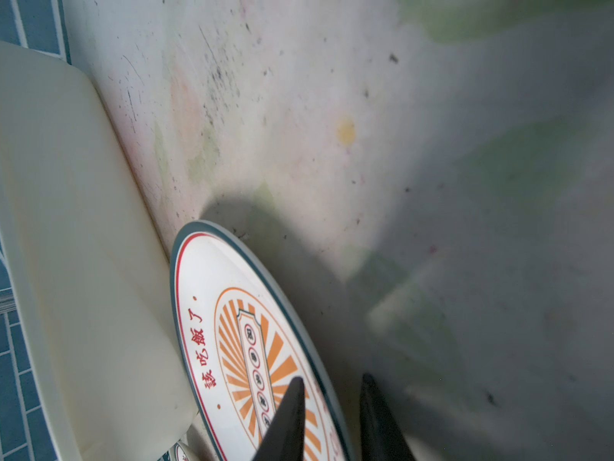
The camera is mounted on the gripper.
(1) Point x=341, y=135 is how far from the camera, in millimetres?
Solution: I'd say 80 mm.
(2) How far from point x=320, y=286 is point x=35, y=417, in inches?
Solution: ~36.8 in
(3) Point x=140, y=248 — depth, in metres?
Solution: Looks like 0.230 m.
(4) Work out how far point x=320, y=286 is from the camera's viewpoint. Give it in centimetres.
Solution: That's 10.0 cm.
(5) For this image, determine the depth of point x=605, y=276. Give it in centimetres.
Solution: 4.2 cm from the camera.
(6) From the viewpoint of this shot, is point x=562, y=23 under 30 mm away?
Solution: No.
